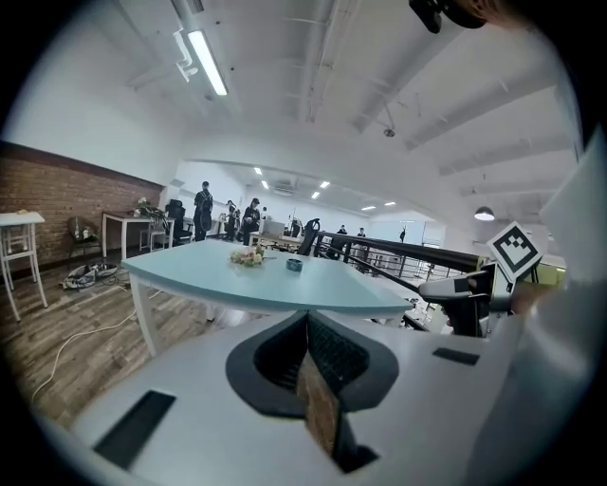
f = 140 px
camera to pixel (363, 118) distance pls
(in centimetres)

238.2 cm

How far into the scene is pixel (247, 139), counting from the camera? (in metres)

2.574 m

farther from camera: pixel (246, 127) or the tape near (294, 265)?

pixel (246, 127)

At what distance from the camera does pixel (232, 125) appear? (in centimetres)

249.5 cm

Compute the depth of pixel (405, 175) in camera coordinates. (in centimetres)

300.0 cm

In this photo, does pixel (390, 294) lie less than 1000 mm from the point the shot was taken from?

yes

